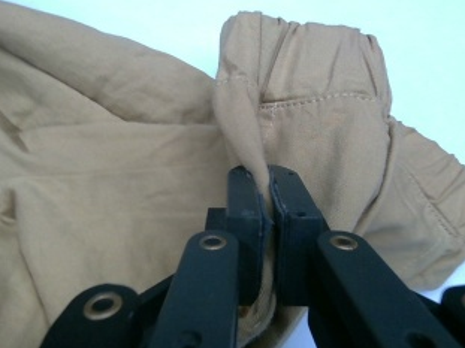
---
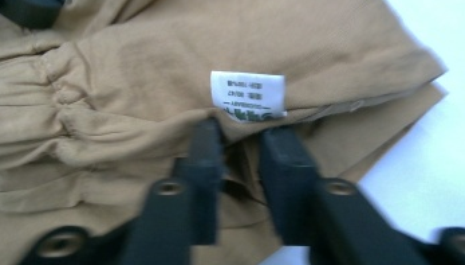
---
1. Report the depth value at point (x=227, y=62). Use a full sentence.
Point (x=227, y=62) is at a depth of 0.113 metres.
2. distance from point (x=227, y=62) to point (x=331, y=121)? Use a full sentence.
The direct distance between point (x=227, y=62) and point (x=331, y=121) works out to 0.046 metres.
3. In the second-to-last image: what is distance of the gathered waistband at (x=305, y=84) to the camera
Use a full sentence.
The camera's distance to the gathered waistband at (x=305, y=84) comes out to 0.147 metres.
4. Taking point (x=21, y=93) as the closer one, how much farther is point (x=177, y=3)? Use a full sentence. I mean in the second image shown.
From the viewpoint, point (x=177, y=3) is farther than point (x=21, y=93) by approximately 0.024 metres.
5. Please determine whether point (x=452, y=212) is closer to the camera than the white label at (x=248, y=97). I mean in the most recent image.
No.
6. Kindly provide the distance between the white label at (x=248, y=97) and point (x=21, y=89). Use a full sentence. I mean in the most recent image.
The segment joining the white label at (x=248, y=97) and point (x=21, y=89) has a length of 0.094 metres.
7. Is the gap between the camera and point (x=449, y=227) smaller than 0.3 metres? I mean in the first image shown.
Yes.
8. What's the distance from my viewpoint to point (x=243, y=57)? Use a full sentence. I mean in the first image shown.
The z-distance from the camera to point (x=243, y=57) is 0.142 metres.
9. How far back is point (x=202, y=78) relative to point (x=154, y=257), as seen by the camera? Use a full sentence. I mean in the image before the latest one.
From the viewpoint, point (x=202, y=78) is farther than point (x=154, y=257) by approximately 0.045 metres.
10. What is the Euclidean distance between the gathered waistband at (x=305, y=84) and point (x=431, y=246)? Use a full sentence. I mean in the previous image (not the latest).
The real-world distance between the gathered waistband at (x=305, y=84) and point (x=431, y=246) is approximately 0.092 metres.
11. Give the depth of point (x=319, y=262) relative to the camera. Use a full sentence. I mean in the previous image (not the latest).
The z-distance from the camera to point (x=319, y=262) is 0.068 metres.
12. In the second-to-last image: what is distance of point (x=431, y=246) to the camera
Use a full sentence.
Looking through the camera, point (x=431, y=246) is about 0.146 metres away.
